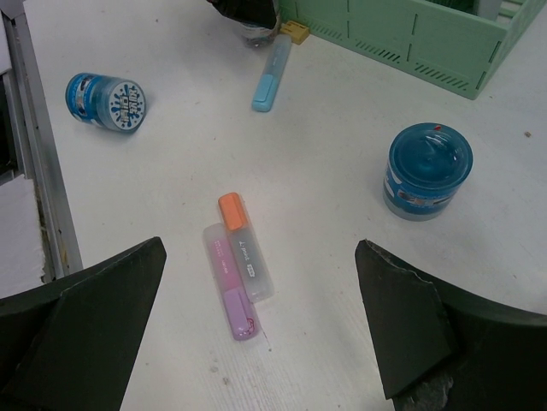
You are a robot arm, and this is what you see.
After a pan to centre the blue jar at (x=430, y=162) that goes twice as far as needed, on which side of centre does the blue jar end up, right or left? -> left
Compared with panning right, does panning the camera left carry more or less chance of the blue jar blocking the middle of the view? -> less
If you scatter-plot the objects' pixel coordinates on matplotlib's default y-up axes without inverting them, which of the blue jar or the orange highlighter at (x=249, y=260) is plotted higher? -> the orange highlighter
